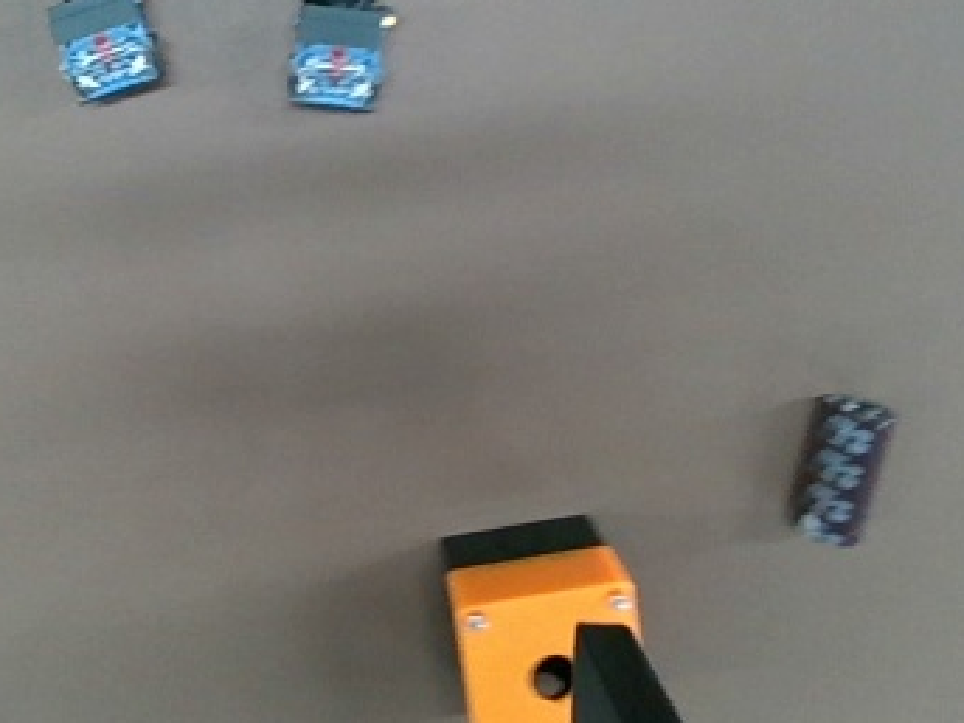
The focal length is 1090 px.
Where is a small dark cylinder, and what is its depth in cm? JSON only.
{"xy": [844, 468], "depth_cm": 47.5}
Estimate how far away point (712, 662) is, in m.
0.520
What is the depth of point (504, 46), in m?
0.452
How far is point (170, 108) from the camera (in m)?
0.453
